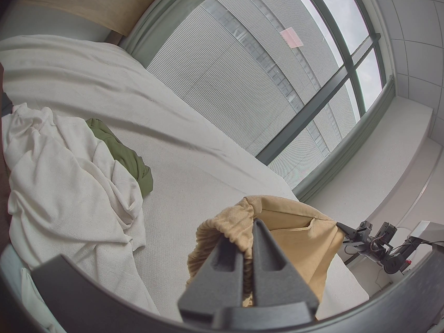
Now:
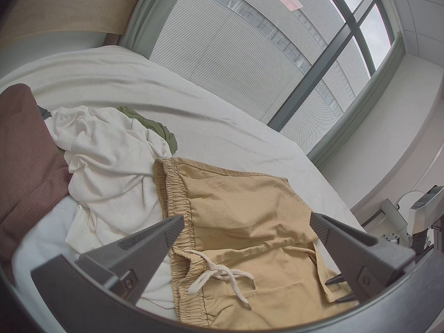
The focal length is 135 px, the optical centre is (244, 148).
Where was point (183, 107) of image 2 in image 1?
[169, 131]
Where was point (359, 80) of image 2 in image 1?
[346, 121]
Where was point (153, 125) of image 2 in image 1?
[123, 155]
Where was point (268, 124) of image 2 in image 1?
[257, 157]
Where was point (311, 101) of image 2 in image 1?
[301, 138]
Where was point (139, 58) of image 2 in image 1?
[135, 65]
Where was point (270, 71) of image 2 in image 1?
[265, 104]
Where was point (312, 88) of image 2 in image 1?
[304, 125]
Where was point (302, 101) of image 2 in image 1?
[292, 138]
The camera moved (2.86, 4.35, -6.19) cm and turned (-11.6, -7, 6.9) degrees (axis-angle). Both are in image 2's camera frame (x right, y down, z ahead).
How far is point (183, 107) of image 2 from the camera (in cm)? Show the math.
Match in image 1: (169, 131)
Lens distortion: too large to triangulate
Depth: about 46.5 cm
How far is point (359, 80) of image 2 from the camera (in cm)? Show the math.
Match in image 1: (346, 121)
Lens distortion: too large to triangulate
Depth: about 135.2 cm
